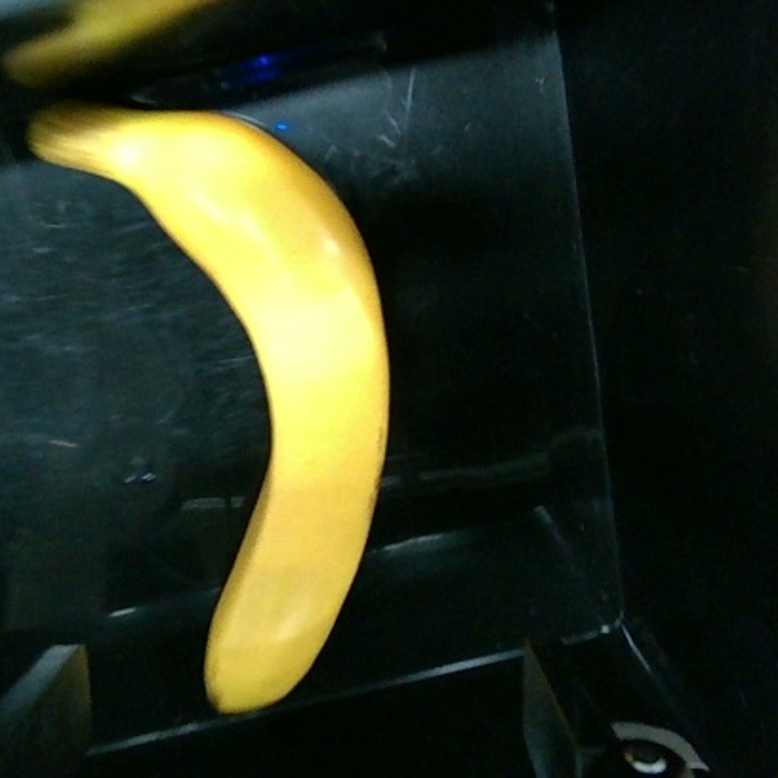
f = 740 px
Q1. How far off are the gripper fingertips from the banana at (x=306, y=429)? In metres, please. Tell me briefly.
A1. The banana at (x=306, y=429) sits 0.057 m from the gripper's fingertips.

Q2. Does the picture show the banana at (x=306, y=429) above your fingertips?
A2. Yes.

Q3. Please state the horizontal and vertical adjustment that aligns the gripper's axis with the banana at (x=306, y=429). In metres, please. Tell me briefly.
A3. Shift 0.003 m left and 0.046 m up.

